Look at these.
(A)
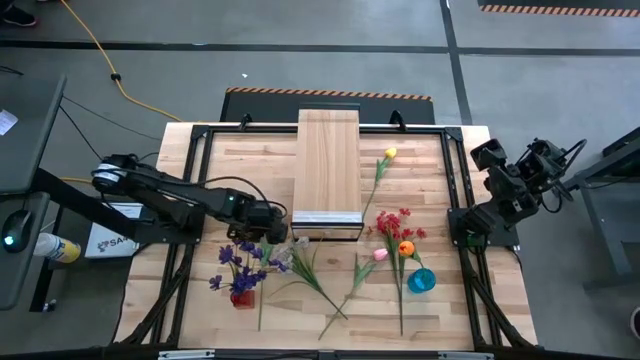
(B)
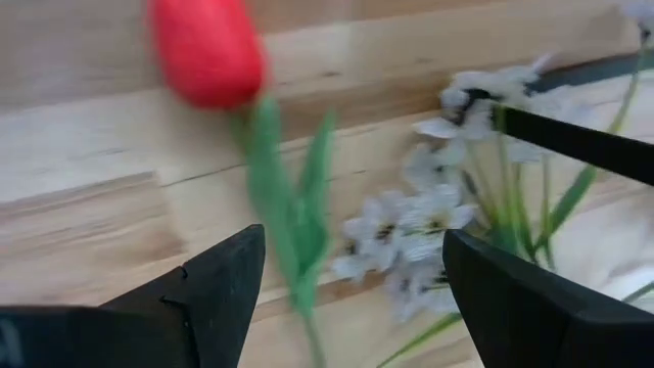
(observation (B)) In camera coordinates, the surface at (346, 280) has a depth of eight inches.
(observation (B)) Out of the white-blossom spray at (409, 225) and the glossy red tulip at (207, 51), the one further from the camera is the white-blossom spray.
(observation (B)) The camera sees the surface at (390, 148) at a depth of seven inches.
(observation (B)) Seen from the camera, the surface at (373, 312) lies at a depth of eight inches.
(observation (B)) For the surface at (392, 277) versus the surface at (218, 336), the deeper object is the surface at (392, 277).
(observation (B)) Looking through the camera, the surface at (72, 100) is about five inches away.
